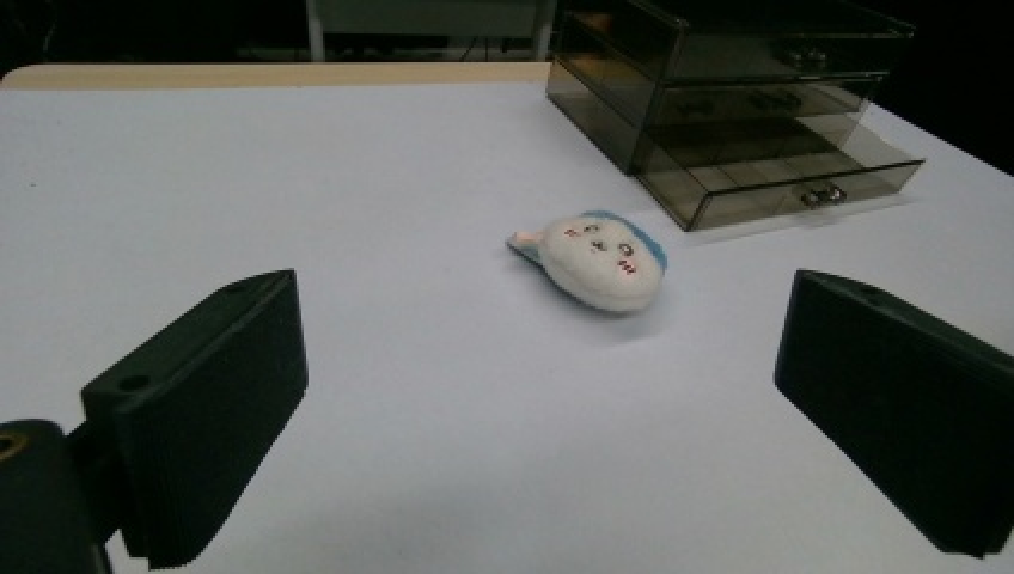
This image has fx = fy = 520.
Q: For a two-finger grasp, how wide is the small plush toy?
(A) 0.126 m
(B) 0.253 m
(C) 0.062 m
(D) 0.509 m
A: C
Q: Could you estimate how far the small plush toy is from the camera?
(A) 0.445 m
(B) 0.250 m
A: B
